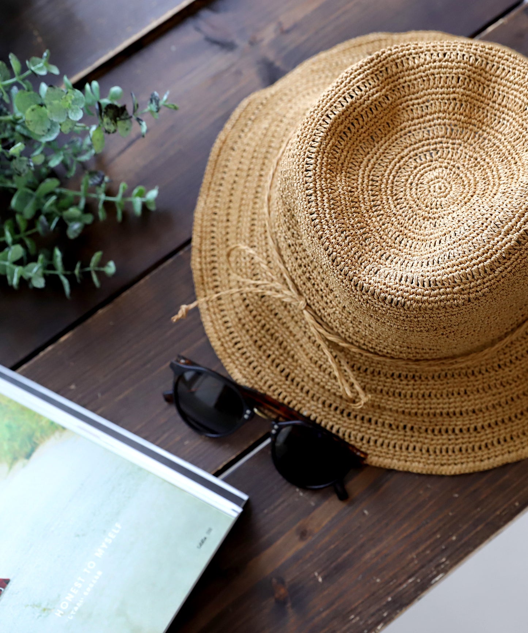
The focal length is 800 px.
I'm wondering whether the sunglass lens at (310, 456) is less wide than 5 in. (yes/no)

yes

Roughly how long would you say the black sunglasses at (287, 434) is? Answer in inches.

5.3 in

If you measured the sunglasses frame with a tape, what would you get along its longest side? Answer in inches.

5.4 in

